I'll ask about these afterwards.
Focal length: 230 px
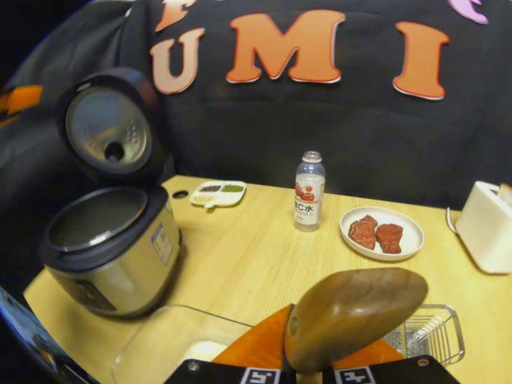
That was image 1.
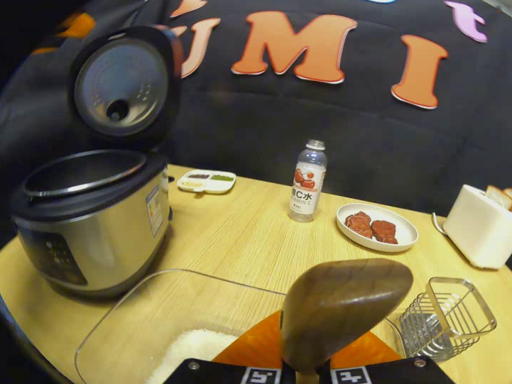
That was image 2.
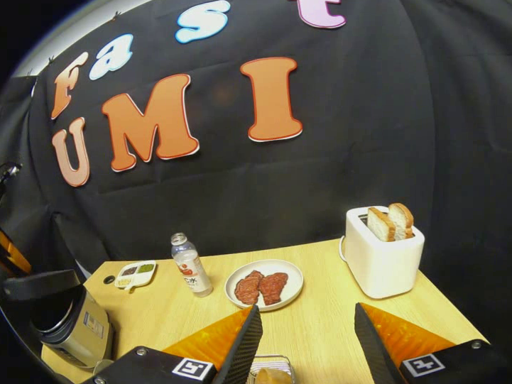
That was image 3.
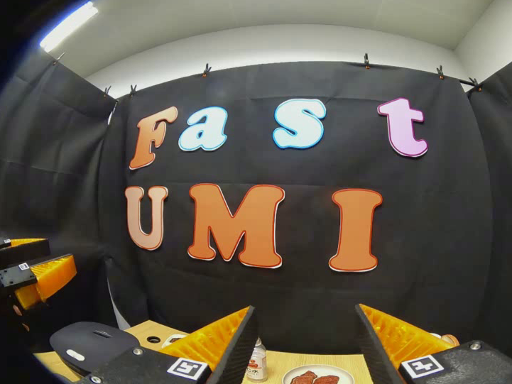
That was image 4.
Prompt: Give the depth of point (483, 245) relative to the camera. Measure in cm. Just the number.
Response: 49

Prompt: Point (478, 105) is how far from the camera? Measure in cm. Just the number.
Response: 58

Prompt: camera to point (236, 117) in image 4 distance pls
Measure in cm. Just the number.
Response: 87

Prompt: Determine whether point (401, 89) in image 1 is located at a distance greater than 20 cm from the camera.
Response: yes

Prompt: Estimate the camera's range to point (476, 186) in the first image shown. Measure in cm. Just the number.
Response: 35

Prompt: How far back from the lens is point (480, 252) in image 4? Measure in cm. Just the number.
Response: 49

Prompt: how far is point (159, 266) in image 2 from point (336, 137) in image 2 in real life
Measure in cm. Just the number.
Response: 60

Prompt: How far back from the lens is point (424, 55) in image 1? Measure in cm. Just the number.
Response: 39

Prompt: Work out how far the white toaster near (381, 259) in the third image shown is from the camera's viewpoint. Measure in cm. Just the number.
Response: 34

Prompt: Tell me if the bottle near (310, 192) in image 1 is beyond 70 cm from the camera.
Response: no

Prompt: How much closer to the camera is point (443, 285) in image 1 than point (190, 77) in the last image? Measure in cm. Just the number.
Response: 73

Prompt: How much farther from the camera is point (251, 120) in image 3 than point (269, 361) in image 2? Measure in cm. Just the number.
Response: 57

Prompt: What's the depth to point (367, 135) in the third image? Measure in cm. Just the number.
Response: 63

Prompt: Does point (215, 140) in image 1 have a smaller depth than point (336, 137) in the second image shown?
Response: no

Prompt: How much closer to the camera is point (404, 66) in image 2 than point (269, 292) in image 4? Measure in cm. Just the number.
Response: 22

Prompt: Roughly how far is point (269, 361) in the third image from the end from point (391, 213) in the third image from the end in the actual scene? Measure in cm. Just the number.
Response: 55

